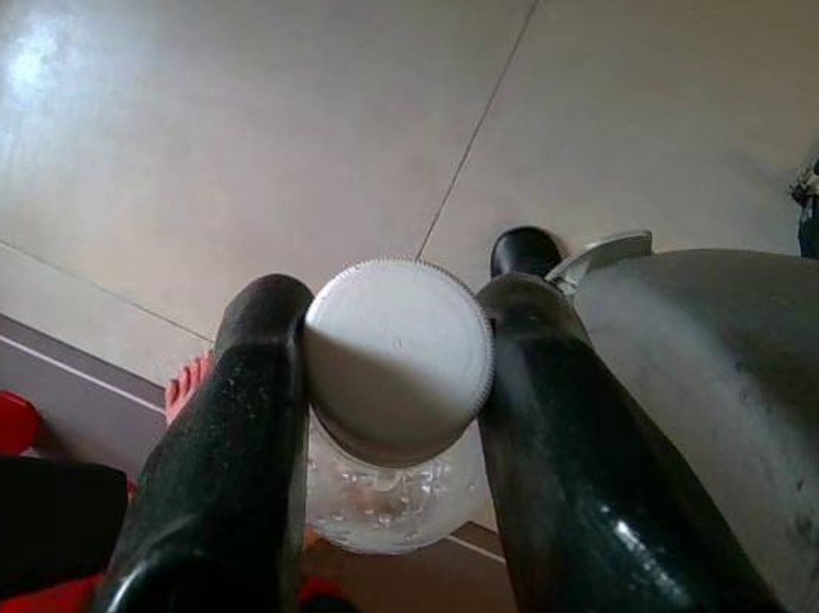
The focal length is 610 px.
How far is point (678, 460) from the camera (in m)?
0.061
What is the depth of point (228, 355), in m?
0.073
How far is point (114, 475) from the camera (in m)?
0.549
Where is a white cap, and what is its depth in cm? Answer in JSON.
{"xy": [399, 351], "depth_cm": 8.1}
